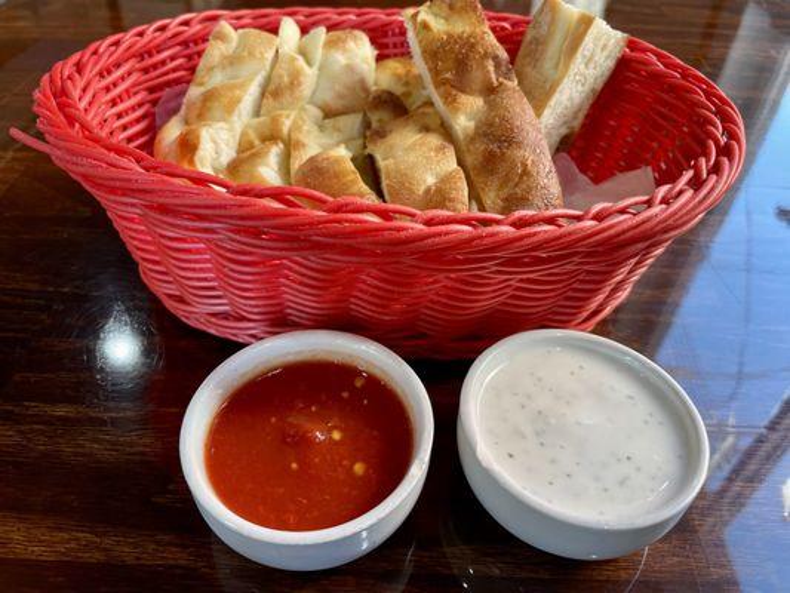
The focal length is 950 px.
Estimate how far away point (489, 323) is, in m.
0.327
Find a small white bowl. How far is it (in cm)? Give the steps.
Location: (319, 538)
Edge pixels: (254, 559), (360, 337)
Span in the image = sqrt((360 - 254)^2 + (559 - 337)^2) = 246 px
Real span: about 7.0 cm
Distance from the camera = focal length * real span / span in the image = 950 * 7.0 / 246 = 27.0 cm
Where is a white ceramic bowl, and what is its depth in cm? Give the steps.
Location: (553, 519)
Edge pixels: (461, 403), (681, 516)
Span in the image = sqrt((681 - 461)^2 + (516 - 403)^2) = 247 px
Real span: about 7.0 cm
Distance from the camera = focal length * real span / span in the image = 950 * 7.0 / 247 = 26.9 cm
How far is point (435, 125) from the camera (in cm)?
35.8
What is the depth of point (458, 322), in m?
0.319
